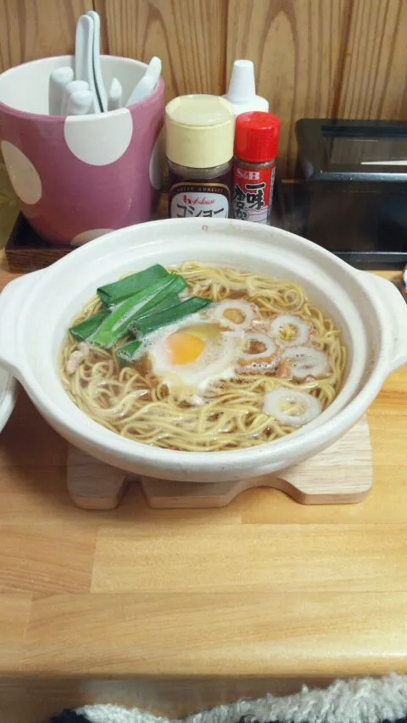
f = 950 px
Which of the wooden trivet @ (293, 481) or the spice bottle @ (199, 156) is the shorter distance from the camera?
wooden trivet
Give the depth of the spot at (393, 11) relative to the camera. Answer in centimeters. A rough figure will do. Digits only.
69
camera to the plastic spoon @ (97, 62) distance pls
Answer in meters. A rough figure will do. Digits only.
0.66
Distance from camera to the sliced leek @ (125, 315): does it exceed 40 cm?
yes
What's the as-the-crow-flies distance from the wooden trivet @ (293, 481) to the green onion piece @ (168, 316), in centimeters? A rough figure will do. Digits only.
14
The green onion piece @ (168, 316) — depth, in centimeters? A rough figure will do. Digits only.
62
